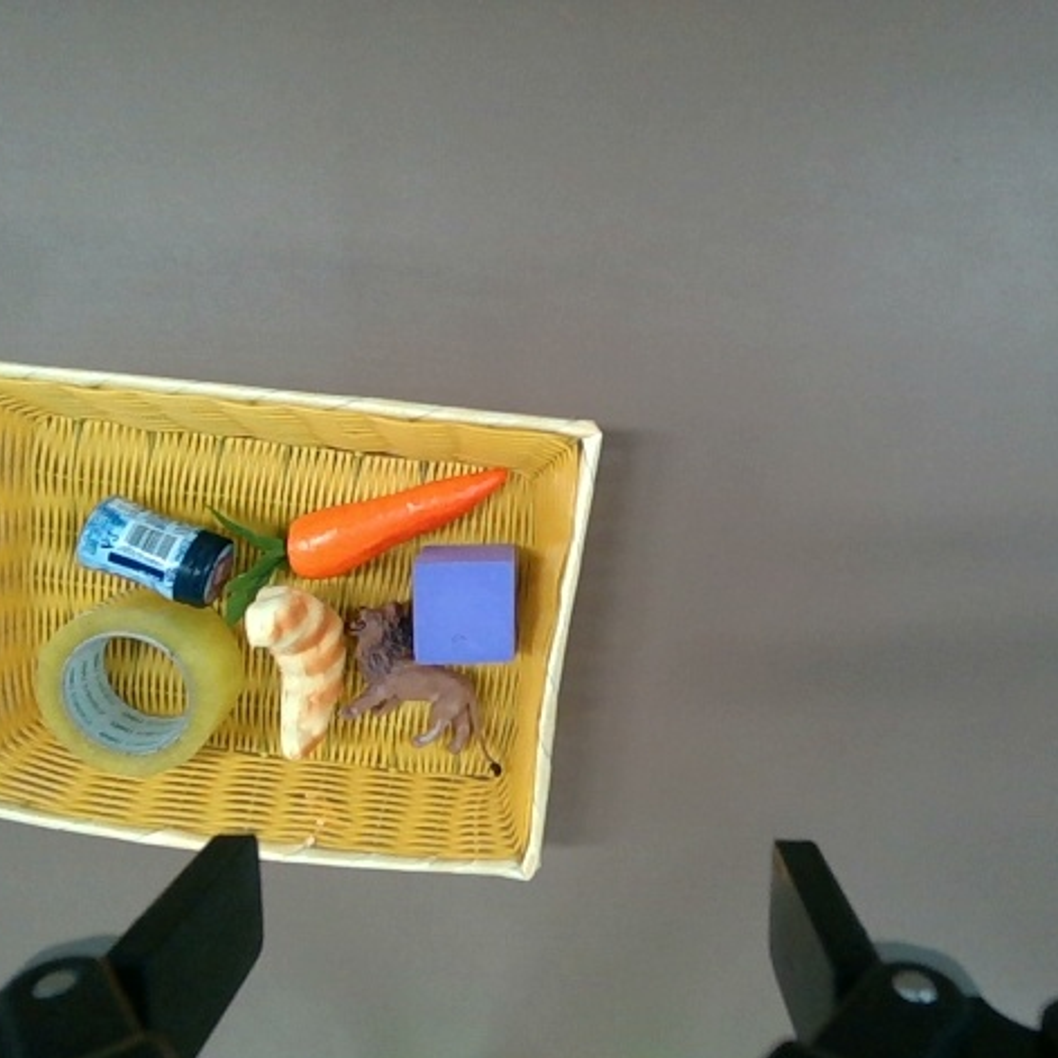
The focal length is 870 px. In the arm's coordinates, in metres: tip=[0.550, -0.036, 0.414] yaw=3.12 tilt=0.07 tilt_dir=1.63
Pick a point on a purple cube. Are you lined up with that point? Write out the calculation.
Purple cube: pixel (466, 585)
Spot straight below the gripper: (555, 524)
Offset right in the picture ≈ -0.052 m
Offset up in the picture ≈ -0.031 m
Picture right, in the arm's axes = (cos(yaw), sin(yaw)) = (cos(3.12), sin(3.12)) = (-1.000, 0.022)
Picture up, in the arm's axes = (-sin(yaw), cos(yaw)) = (-0.022, -1.000)
Move = offset right × picture right + offset up × picture up = -0.052 × (-1.000, 0.022) + (-0.031) × (-0.022, -1.000) = (0.053, 0.030) m
Target = tip + move = (0.550, -0.036) + (0.053, 0.030) = (0.603, -0.006) m
Distance to move = √(0.053² + 0.030²) = 0.061 m
Lined up (within 0.02 m)? 0.061 ≥ 0.02, so no
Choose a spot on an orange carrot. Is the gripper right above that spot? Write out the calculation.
Orange carrot: pixel (331, 540)
Spot straight below the gripper: (555, 524)
Offset right in the picture ≈ -0.137 m
Offset up in the picture ≈ -0.008 m
Picture right, in the arm's axes = (cos(yaw), sin(yaw)) = (cos(3.12), sin(3.12)) = (-1.000, 0.022)
Picture up, in the arm's axes = (-sin(yaw), cos(yaw)) = (-0.022, -1.000)
Move = offset right × picture right + offset up × picture up = -0.137 × (-1.000, 0.022) + (-0.008) × (-0.022, -1.000) = (0.137, 0.005) m
Target = tip + move = (0.550, -0.036) + (0.137, 0.005) = (0.687, -0.031) m
Distance to move = √(0.137² + 0.005²) = 0.137 m
Lined up (within 0.02 m)? 0.137 ≥ 0.02, so no
